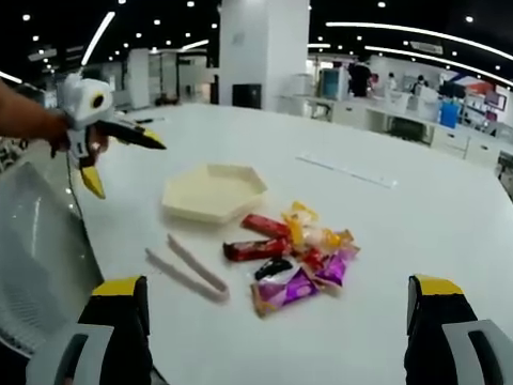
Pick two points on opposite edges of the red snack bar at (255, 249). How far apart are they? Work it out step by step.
Physical size ≈ 9.5 cm
Edges: (223, 253), (290, 246)
Size in pixels = sqrt((290 - 223)^2 + (253 - 246)^2) = 67 px
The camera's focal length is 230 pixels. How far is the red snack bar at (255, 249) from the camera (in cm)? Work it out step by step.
Distance from the camera = focal length * physical size / size in pixels = 230 * 9.5 / 67 = 32.6 cm
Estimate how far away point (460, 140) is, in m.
1.684
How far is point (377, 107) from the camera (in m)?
2.306
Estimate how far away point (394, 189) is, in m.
0.514
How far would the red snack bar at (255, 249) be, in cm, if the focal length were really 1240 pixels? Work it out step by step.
Distance from the camera = focal length * physical size / size in pixels = 1240 * 9.5 / 67 = 175.8 cm
